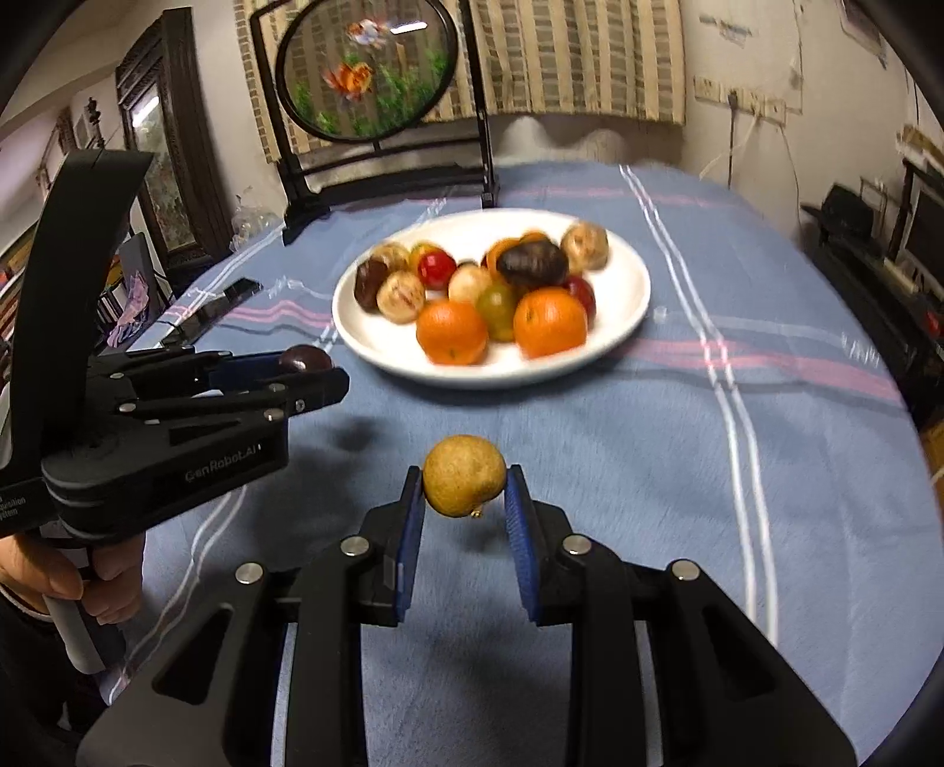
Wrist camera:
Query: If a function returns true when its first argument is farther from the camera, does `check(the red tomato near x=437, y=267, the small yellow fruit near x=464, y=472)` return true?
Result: yes
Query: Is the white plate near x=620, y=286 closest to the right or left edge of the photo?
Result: right
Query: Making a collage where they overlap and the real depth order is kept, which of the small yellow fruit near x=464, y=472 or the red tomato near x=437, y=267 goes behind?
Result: the red tomato
